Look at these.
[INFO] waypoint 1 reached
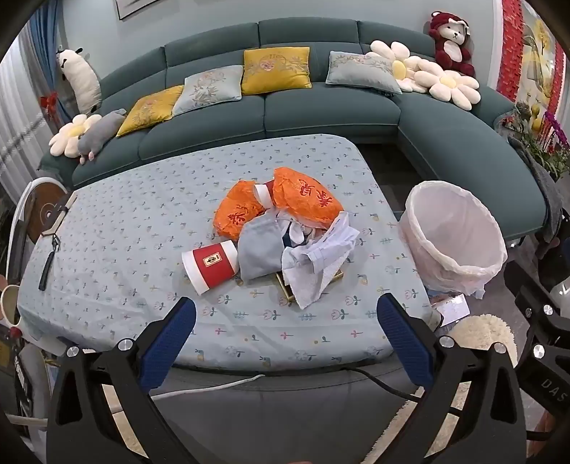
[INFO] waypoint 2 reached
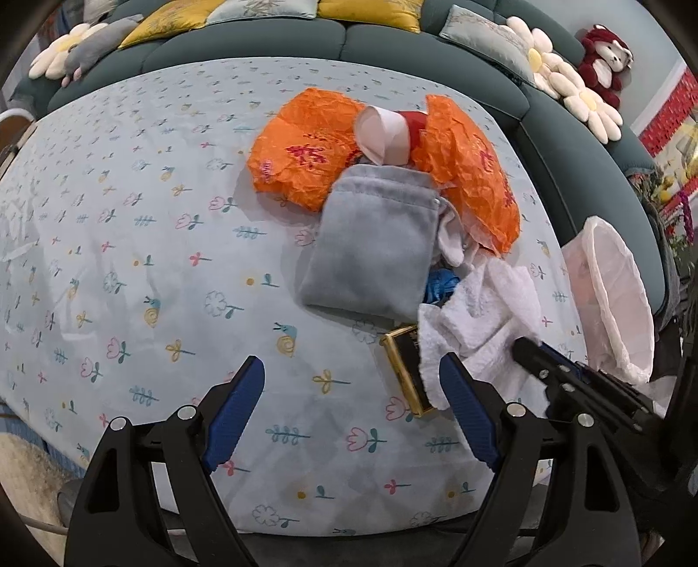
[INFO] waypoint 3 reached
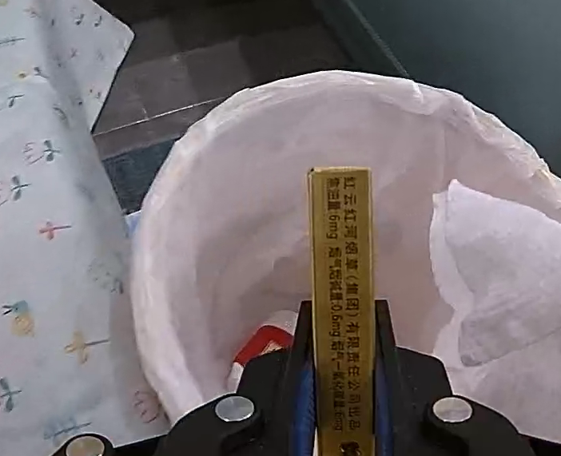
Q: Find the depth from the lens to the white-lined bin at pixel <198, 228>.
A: 26.0 centimetres.
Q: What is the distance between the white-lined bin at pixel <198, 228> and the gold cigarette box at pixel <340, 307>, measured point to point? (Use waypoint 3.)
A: 17.0 centimetres.
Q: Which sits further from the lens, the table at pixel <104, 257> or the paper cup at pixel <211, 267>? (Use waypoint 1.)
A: The table.
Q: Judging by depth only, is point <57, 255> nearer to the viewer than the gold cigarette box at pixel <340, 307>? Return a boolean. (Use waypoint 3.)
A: False
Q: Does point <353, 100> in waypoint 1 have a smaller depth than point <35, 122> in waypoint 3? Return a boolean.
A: False
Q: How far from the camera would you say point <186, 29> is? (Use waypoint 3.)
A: 91.6 centimetres.
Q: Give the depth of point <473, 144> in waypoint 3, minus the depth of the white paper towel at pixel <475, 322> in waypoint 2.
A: 13.0 centimetres.
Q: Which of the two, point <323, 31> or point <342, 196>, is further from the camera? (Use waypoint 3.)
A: Point <323, 31>.
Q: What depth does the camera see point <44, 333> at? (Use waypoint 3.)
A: 20.7 centimetres.
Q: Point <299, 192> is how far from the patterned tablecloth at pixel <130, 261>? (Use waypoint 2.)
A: 14.0 centimetres.
